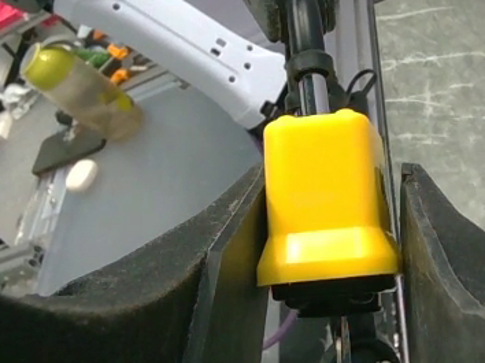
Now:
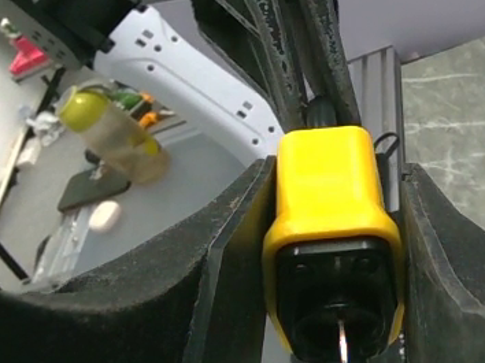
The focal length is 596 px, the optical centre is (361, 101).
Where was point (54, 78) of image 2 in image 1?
[19, 49]
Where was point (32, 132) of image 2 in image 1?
[1, 105]
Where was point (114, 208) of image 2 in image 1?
[91, 167]
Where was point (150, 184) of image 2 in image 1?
[125, 140]
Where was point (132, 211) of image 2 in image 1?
[109, 169]
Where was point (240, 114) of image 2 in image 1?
[214, 51]
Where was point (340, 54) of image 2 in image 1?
out of view
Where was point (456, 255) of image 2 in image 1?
on the gripper
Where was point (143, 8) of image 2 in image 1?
out of view
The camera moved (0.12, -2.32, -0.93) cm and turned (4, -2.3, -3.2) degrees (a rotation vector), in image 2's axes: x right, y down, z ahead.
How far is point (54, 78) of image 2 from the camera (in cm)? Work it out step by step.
Match in image 1: (19, 49)
Lens distortion: small
With the camera's turn undone = (19, 49) rotated by (-4, 2.3, 3.2) degrees = (54, 74)
Parallax in y = 74 − 78 = -4 px, too small to triangulate
Estimated depth ≈ 322.3 cm
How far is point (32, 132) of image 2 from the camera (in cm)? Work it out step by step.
Match in image 1: (1, 105)
Lens distortion: small
With the camera's turn undone = (1, 105) rotated by (-4, 2.3, 3.2) degrees = (31, 127)
Parallax in y = 127 − 132 = -5 px, too small to triangulate
Estimated depth ≈ 305.9 cm
